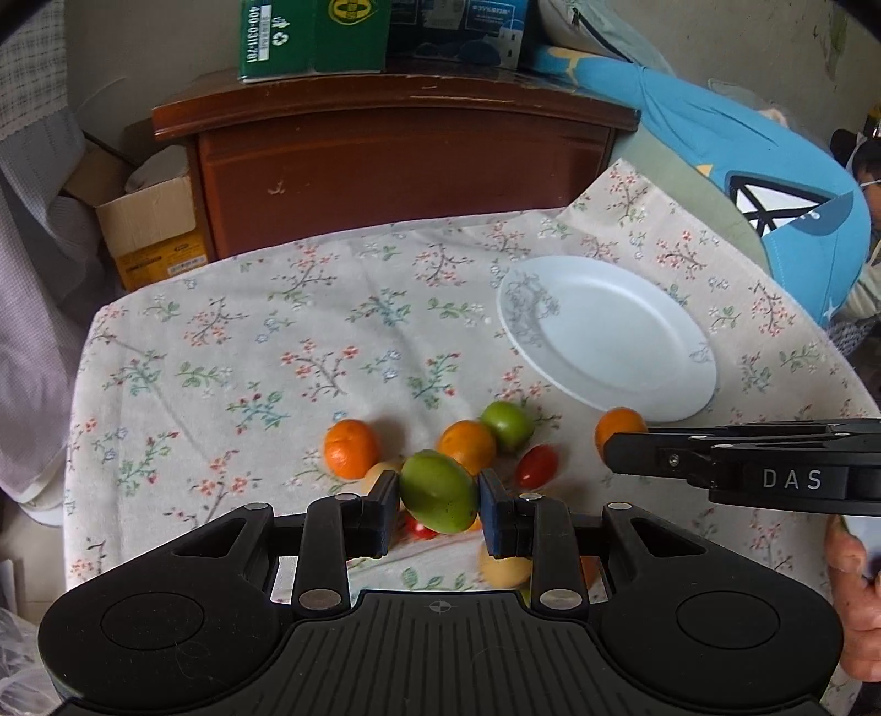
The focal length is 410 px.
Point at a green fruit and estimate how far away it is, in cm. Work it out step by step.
Position in the image: (439, 493)
Endpoints: (406, 461), (471, 525)
Apparent size = √((471 - 406)² + (525 - 461)²) = 91 px
Physical size ≈ 3.3 cm
Depth = focal length × physical size / apparent size = 410 × 3.3 / 91 = 14.9 cm
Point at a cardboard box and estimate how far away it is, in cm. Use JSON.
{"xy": [310, 41], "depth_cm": 21.6}
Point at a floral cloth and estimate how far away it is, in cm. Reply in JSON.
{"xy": [215, 379], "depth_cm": 26.0}
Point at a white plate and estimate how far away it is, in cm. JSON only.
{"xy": [604, 334], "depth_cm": 33.3}
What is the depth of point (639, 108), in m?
0.371
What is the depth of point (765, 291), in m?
0.302
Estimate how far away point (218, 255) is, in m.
0.336
